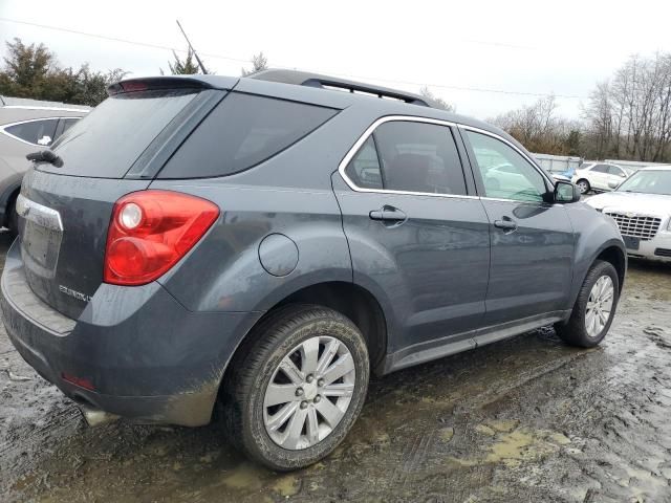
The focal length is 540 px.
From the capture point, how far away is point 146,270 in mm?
1949

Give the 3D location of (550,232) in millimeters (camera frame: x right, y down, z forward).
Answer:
(1443, -130, 3602)

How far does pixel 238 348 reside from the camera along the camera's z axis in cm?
223

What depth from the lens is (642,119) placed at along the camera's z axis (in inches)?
2192

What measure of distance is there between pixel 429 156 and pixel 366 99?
49 cm

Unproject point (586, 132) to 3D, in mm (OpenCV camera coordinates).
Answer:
(26959, -12776, 57719)

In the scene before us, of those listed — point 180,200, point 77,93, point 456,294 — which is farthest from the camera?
point 77,93

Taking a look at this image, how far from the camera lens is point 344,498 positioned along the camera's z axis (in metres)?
2.29

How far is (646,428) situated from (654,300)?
3555mm

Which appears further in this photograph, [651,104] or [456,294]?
[651,104]

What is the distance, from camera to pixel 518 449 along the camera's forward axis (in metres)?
2.73

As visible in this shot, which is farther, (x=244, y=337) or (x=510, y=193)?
(x=510, y=193)

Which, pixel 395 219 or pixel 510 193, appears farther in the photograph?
pixel 510 193

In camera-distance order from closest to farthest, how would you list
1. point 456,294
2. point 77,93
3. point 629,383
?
point 456,294, point 629,383, point 77,93

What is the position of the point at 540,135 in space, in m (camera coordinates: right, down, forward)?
(20.50, -11.59, 53.78)

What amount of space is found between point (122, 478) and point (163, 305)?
37.1 inches

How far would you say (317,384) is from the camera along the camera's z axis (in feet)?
7.92

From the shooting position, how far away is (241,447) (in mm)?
2277

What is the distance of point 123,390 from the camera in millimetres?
1996

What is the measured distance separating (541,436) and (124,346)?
2.17 metres

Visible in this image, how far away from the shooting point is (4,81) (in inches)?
1023

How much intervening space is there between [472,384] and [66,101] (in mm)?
28580

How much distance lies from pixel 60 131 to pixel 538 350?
6.25 meters
